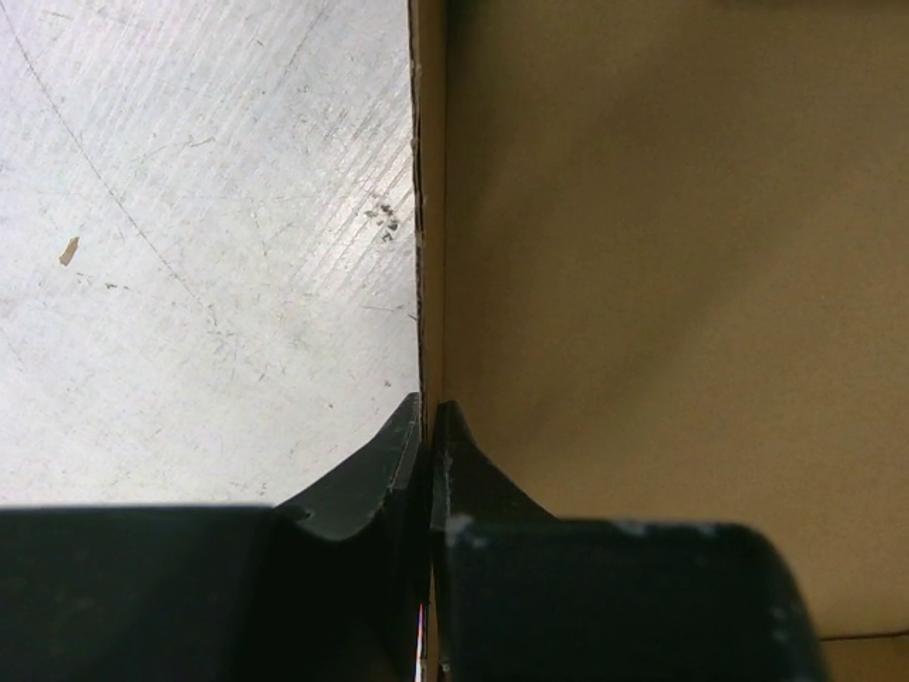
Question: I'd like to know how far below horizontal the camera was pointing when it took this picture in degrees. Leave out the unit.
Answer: 68

